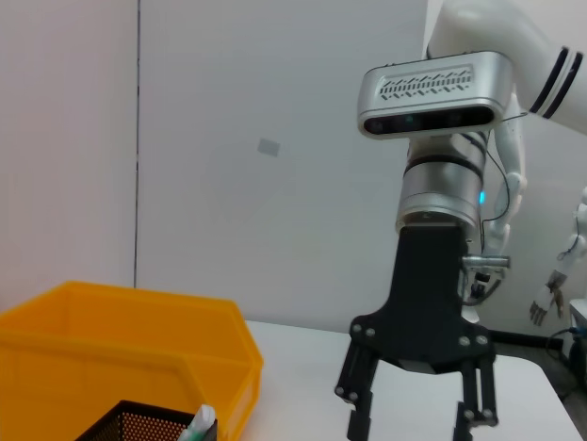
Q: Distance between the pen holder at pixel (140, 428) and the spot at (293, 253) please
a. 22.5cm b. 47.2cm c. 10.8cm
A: b. 47.2cm
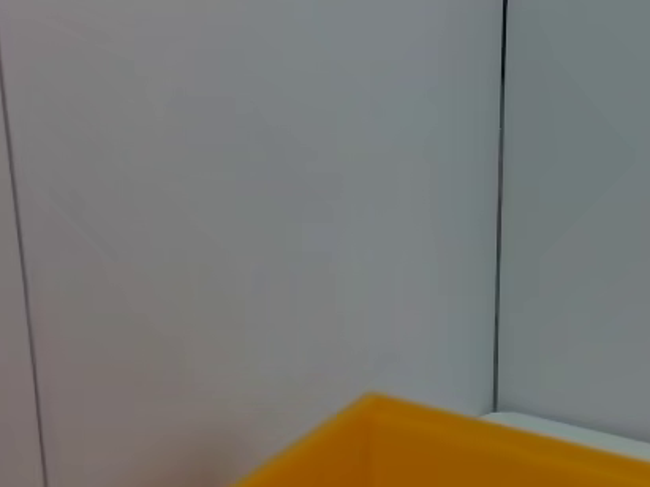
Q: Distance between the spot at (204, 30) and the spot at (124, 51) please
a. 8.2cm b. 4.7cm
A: b. 4.7cm
